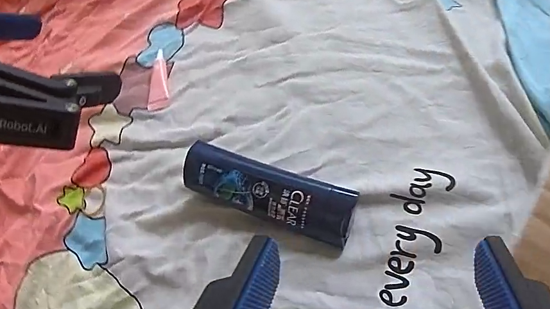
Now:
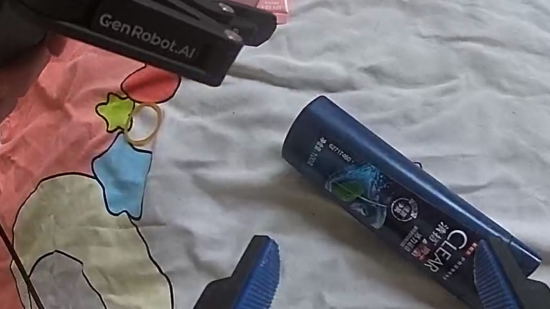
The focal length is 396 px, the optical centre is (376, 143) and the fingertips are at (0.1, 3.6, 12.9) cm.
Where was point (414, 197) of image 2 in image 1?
[264, 181]
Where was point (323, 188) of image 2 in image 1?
[214, 197]
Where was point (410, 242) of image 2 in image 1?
[272, 210]
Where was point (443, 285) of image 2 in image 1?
[304, 234]
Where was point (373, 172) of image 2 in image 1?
[236, 173]
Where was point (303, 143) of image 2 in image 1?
[194, 172]
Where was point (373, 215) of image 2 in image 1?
[245, 201]
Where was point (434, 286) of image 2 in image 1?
[300, 237]
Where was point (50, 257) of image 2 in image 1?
out of view
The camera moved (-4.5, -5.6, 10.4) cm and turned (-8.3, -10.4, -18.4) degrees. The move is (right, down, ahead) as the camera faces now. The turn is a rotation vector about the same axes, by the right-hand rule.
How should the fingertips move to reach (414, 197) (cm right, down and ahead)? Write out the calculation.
Match in image 1: (264, 181)
Lens distortion: small
Without the rotation = (264, 181) rotated by (8.3, 10.4, 18.4) degrees = (340, 99)
Disparity in y = 99 - 197 = -98 px
Pixels from centre = 99 - 143 = -44 px
Depth = (focal length · move down - pixels from centre · move ahead) / disparity = (396 · (-5.6) - (-44) · 10.4) / (-98) = (-2217.6 - (-457.6)) / (-98) = -1760 / (-98) = 18.0 cm
Right of the camera = (x - centre x) · depth / focal length = (414 - 376) · 18.0 / 396 = 1.7 cm
Down from the camera = (y - centre y) · depth / focal length = (197 - 143) · 18.0 / 396 = 2.5 cm
Offset = (right, down, depth) - fingertips = (1.7, 2.5, 18.0) - (0.1, 3.6, 12.9) = (1.6, -1.1, 5.1) cm
Between the fingers? no
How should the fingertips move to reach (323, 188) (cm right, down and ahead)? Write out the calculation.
Match in image 1: (214, 197)
Lens distortion: significant, but it mostly cancels in the depth
Without the rotation = (214, 197) rotated by (8.3, 10.4, 18.4) degrees = (293, 99)
Disparity in y = 99 - 188 = -89 px
Pixels from centre = 99 - 143 = -44 px
Depth = (focal length · move down - pixels from centre · move ahead) / disparity = (396 · (-5.6) - (-44) · 10.4) / (-89) = (-2217.6 - (-457.6)) / (-89) = -1760 / (-89) = 19.8 cm
Right of the camera = (x - centre x) · depth / focal length = (323 - 376) · 19.8 / 396 = -2.7 cm
Down from the camera = (y - centre y) · depth / focal length = (188 - 143) · 19.8 / 396 = 2.2 cm
Offset = (right, down, depth) - fingertips = (-2.7, 2.2, 19.8) - (0.1, 3.6, 12.9) = (-2.8, -1.4, 6.9) cm
Between the fingers? no
